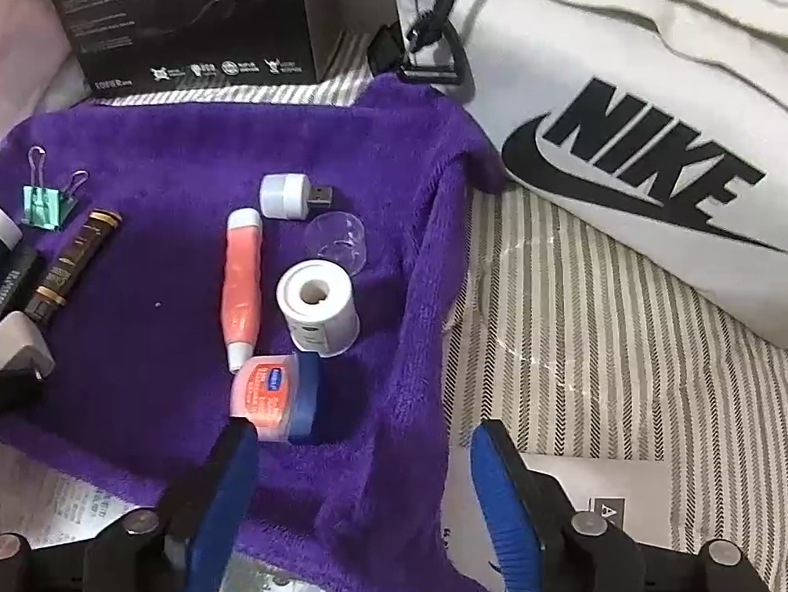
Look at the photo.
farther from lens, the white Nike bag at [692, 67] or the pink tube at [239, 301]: the pink tube
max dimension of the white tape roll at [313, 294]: 0.040 meters
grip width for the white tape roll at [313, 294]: 0.026 meters
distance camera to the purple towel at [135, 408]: 0.196 meters
